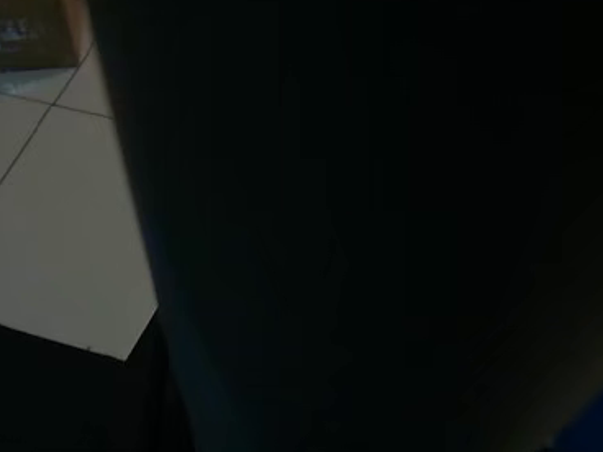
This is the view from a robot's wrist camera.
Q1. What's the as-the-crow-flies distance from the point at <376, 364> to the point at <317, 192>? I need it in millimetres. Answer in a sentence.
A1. The 3D distance between the point at <376, 364> and the point at <317, 192> comes to 14 mm.

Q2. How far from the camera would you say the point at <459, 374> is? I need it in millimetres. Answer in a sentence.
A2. The distance between the lens and the point at <459, 374> is 49 mm.

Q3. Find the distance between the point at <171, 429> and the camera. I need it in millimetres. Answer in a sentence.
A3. The photo places the point at <171, 429> at a depth of 69 mm.

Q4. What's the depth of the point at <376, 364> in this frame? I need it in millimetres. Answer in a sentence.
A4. Measured from the camera, the point at <376, 364> is 49 mm away.

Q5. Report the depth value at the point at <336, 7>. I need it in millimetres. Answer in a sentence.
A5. From the lens, the point at <336, 7> is about 39 mm away.

